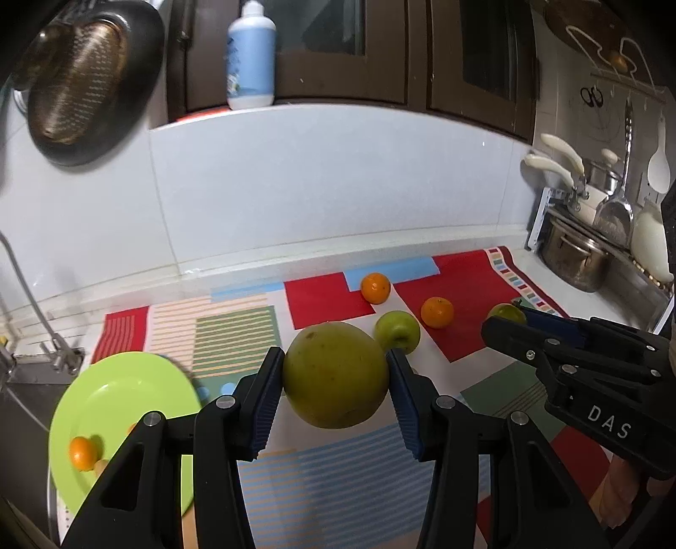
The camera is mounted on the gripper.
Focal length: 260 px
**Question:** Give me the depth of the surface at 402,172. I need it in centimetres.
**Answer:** 34.1

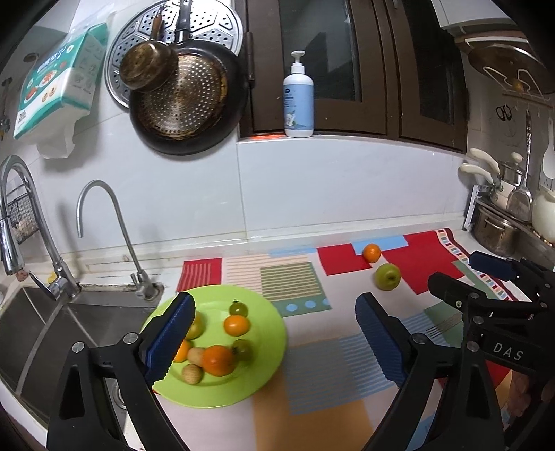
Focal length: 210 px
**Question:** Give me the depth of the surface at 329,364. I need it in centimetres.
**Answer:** 23.7

